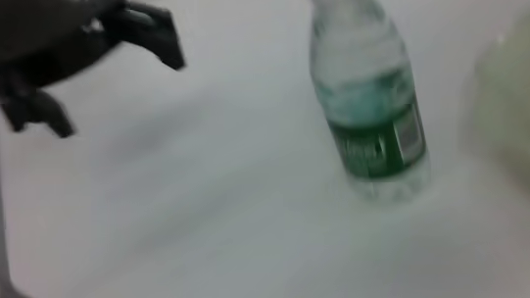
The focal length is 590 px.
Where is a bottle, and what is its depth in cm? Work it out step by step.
Location: (371, 108)
Endpoints: (313, 82), (410, 62)
Size in pixels = √((410 - 313)² + (82 - 62)²) = 99 px
Real size ≈ 5.8 cm
Distance = focal length · real size / size in pixels = 590 · 5.8 / 99 = 34.6 cm
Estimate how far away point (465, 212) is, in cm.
38.3
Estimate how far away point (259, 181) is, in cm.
46.0
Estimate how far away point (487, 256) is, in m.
0.36
